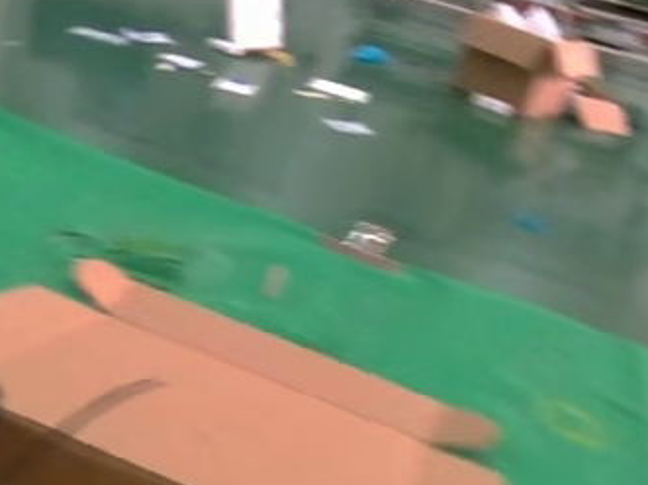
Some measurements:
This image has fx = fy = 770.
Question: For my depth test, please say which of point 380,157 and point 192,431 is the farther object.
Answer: point 380,157

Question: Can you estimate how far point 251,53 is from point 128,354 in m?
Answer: 3.81 metres

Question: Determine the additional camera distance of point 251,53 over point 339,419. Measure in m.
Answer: 3.64 metres

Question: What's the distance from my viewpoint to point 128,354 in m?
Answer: 0.46 metres

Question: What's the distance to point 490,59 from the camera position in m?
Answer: 4.01 metres

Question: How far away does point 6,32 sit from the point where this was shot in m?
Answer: 3.49 metres

